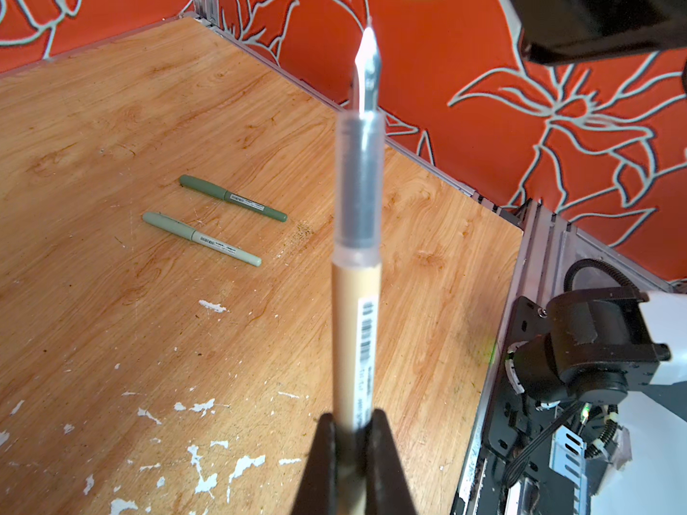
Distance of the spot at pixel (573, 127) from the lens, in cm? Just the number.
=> 47.7
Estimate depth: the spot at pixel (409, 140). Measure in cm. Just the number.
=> 62.4
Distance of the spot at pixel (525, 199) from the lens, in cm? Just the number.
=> 58.7
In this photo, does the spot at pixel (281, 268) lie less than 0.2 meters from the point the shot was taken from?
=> No.
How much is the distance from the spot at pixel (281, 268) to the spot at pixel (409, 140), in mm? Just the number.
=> 386
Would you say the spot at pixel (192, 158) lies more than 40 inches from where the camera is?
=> No.
